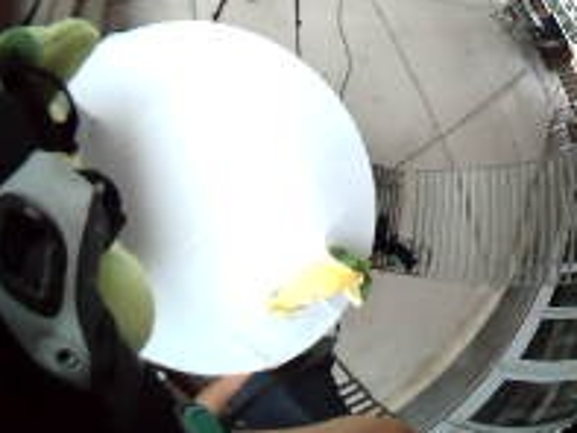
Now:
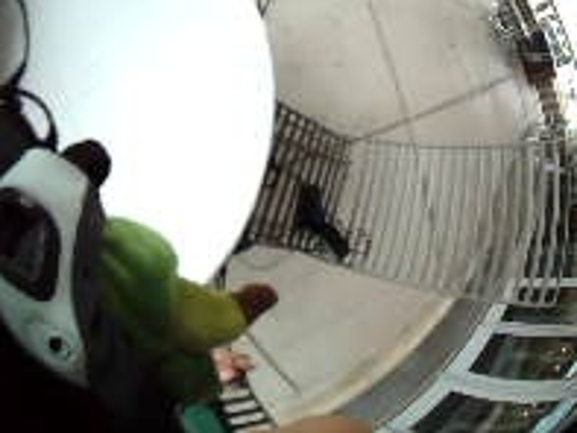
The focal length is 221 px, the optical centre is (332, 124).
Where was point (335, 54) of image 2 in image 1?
[370, 89]
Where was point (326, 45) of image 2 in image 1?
[361, 82]
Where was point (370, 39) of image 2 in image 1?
[397, 67]
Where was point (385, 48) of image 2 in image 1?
[411, 72]
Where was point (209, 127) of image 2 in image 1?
[342, 209]
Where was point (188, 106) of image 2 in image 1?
[327, 199]
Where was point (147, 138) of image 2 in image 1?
[306, 227]
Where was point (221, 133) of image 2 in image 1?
[350, 211]
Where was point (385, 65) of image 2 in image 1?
[414, 89]
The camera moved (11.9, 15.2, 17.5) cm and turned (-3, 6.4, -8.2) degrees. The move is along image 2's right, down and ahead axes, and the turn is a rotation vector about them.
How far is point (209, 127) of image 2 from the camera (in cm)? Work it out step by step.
In image 1: (342, 209)
Lens distortion: too large to triangulate
Depth by eye ~ 28.6 cm
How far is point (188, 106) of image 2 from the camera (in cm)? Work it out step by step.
In image 1: (327, 199)
Lens distortion: too large to triangulate
Depth by eye ~ 27.4 cm
